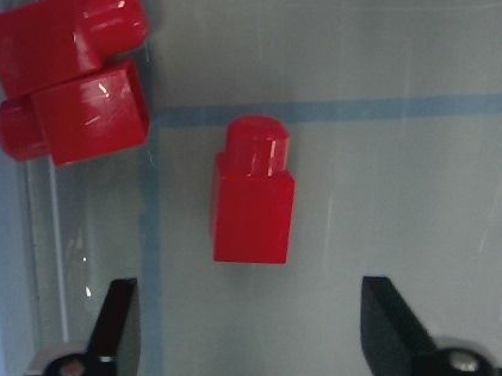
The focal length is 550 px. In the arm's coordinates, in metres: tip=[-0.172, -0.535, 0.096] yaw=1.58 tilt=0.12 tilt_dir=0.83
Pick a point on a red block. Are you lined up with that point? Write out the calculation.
Red block: at (254, 185)
Where the gripper would land: (223, 219)
Gap right in the picture ≈ 0.013 m
Gap up in the picture ≈ 0.015 m
Picture right, in the arm's axes = (cos(yaw), sin(yaw)) = (cos(1.58), sin(1.58)) = (-0.009, 1.000)
Picture up, in the arm's axes = (-sin(yaw), cos(yaw)) = (-1.000, -0.009)
Move = gap right × picture right + gap up × picture up = 0.013 × (-0.009, 1.000) + 0.015 × (-1.000, -0.009) = (-0.015, 0.013) m
New position = tip + move = (-0.172, -0.535) + (-0.015, 0.013) = (-0.187, -0.522) m
Length of the move = √((-0.015)² + 0.013²) = 0.01985 m
Lined up (within 0.02 m)? 0.01985 < 0.02, so yes
